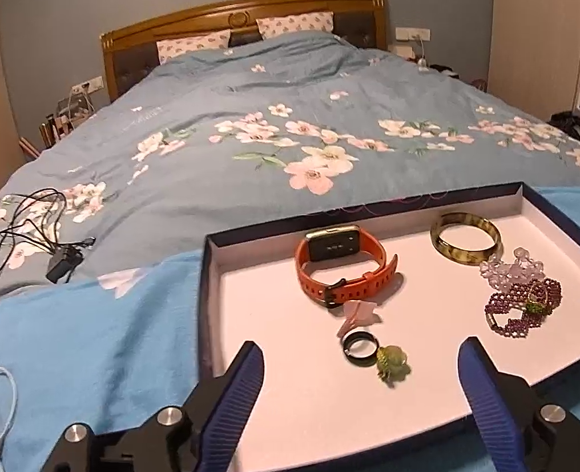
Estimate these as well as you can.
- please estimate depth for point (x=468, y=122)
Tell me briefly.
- I'd say 807 mm.
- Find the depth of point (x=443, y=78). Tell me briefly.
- Its depth is about 1166 mm.
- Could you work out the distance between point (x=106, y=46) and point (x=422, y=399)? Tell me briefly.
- My estimate is 2435 mm.
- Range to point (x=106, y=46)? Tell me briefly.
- It's 1783 mm away.
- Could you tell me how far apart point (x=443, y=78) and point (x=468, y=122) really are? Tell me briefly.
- Close to 487 mm.
